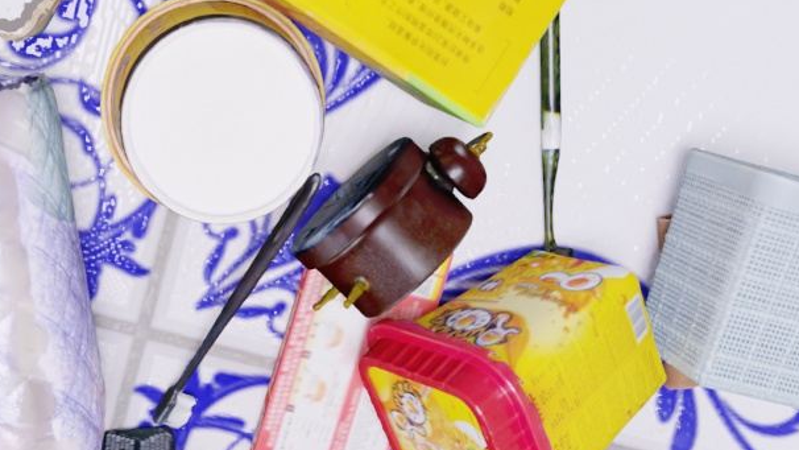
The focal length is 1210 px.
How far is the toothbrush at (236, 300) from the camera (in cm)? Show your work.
Edge pixels: (318, 174), (154, 425)
True size parallel to the image plane ≈ 15.9 cm
Size in the image = √((318 - 154)² + (425 - 174)²) = 300 px
Distance from the camera = focal length × true size / size in the image = 1210 × 15.9 / 300 = 64.1 cm
